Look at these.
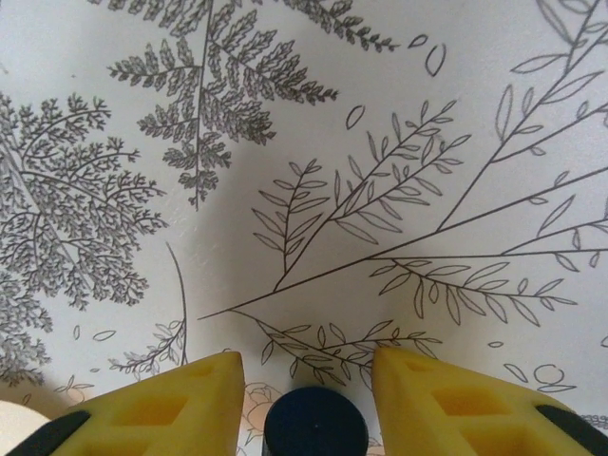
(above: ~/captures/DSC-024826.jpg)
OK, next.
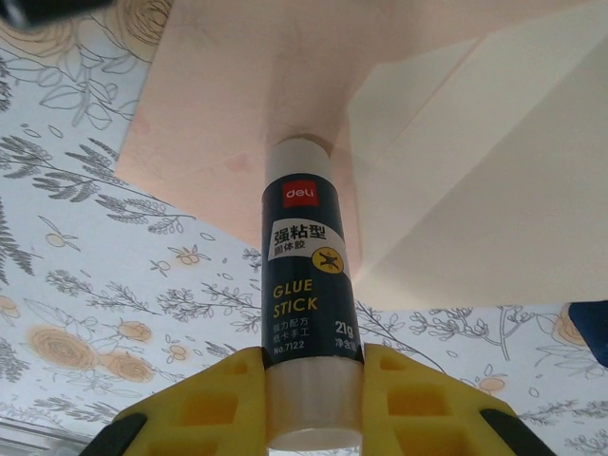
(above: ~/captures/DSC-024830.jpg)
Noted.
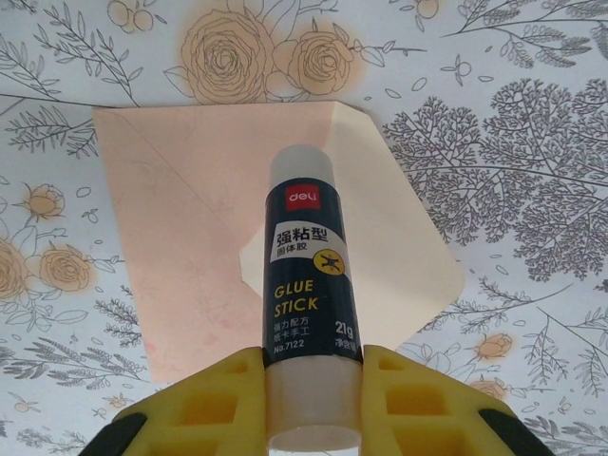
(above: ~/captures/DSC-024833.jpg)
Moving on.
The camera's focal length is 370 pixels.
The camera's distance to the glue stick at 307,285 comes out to 9.1 cm.
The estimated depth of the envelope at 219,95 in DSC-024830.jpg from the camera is 12.7 cm.
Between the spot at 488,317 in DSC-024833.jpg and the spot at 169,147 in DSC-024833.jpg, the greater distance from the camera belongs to the spot at 488,317 in DSC-024833.jpg.
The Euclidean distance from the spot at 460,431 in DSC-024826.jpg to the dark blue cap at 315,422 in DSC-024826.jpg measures 3.9 cm.
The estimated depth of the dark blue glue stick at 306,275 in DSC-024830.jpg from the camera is 9.2 cm.
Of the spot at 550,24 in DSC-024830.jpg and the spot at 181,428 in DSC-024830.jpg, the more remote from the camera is the spot at 550,24 in DSC-024830.jpg.
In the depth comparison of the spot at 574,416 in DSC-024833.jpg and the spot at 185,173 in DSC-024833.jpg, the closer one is the spot at 185,173 in DSC-024833.jpg.
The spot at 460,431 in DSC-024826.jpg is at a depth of 5.7 cm.
